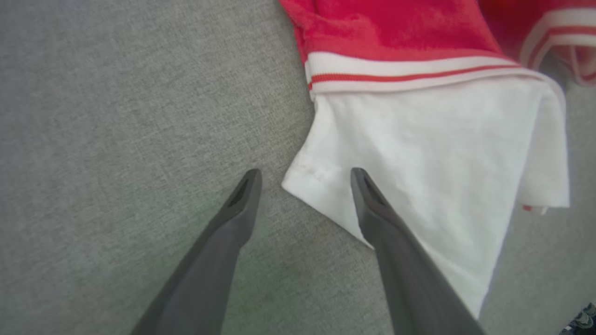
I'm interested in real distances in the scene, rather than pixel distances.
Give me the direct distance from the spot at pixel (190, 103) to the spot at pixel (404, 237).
104 mm

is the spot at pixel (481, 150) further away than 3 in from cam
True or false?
True

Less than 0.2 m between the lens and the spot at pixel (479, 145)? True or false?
True

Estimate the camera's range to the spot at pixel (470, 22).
101 mm

